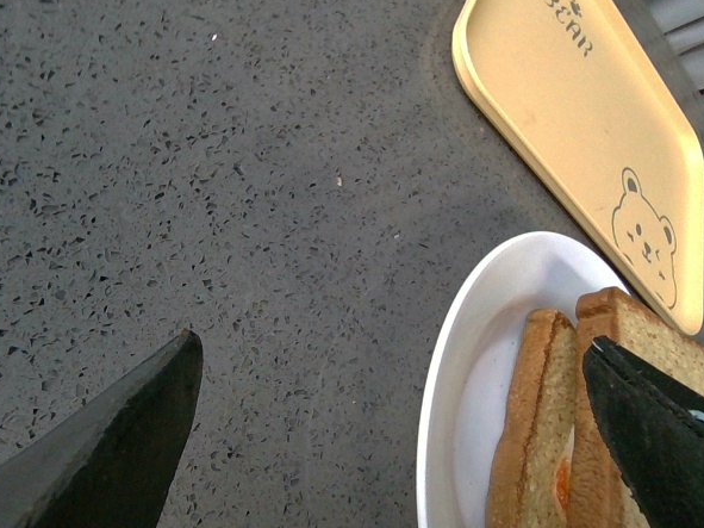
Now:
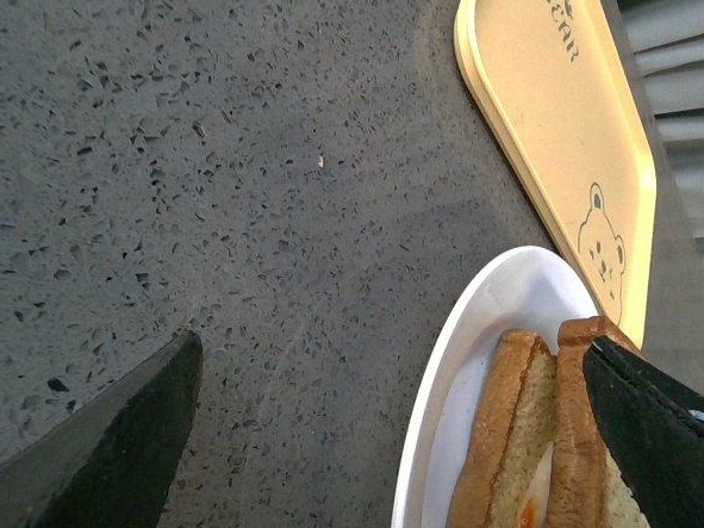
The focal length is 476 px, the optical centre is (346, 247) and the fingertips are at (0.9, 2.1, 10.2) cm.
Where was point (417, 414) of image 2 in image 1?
[430, 384]
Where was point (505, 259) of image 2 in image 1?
[511, 244]
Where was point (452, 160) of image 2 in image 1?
[463, 165]
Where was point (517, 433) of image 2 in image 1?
[547, 401]
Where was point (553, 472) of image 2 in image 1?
[576, 429]
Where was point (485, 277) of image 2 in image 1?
[490, 261]
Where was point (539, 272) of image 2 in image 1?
[552, 254]
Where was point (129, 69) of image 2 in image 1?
[184, 133]
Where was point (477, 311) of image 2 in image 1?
[487, 292]
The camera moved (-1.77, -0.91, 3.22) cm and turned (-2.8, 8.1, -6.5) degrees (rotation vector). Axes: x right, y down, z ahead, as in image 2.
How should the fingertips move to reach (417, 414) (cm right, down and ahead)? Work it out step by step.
Match in image 1: (430, 384)
Lens distortion: small
Without the rotation = (430, 384) rotated by (2.8, -8.1, 6.5) degrees = (347, 362)
Parallax in x = 347 − 417 = -70 px
Pixels from centre = 347 − 346 = 1 px
Depth = (focal length × move right − pixels from centre × move ahead) ÷ parallax = (476 × (-1.77) − 1 × 3.22) ÷ (-70) = (-842.52 − 3.22) ÷ (-70) = -845.74 ÷ (-70) = 12.1 cm
Right of the camera = (x − centre x) × depth ÷ focal length = (417 − 346) × 12.1 ÷ 476 = 1.8 cm
Down from the camera = (y − centre y) × depth ÷ focal length = (414 − 247) × 12.1 ÷ 476 = 4.2 cm
From the fingertips = (right, down, depth) − fingertips = (1.8, 4.2, 12.1) − (0.9, 2.1, 10.2) = (0.9, 2.1, 1.9) cm
If I closed now, would that point be between the fingertips? no
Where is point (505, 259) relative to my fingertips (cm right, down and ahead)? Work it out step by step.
Match in image 1: (511, 244)
Lens distortion: small
Without the rotation = (511, 244) rotated by (2.8, -8.1, 6.5) degrees = (439, 236)
Parallax in x = 439 − 505 = -66 px
Pixels from centre = 439 − 346 = 93 px
Depth = (focal length × move right − pixels from centre × move ahead) ÷ parallax = (476 × (-1.77) − 93 × 3.22) ÷ (-66) = (-842.52 − 299.46) ÷ (-66) = -1141.98 ÷ (-66) = 17.3 cm
Right of the camera = (x − centre x) × depth ÷ focal length = (505 − 346) × 17.3 ÷ 476 = 5.8 cm
Down from the camera = (y − centre y) × depth ÷ focal length = (259 − 247) × 17.3 ÷ 476 = 0.4 cm
From the fingertips = (right, down, depth) − fingertips = (5.8, 0.4, 17.3) − (0.9, 2.1, 10.2) = (4.9, -1.7, 7.1) cm
If I closed now, would that point be between the fingertips? no
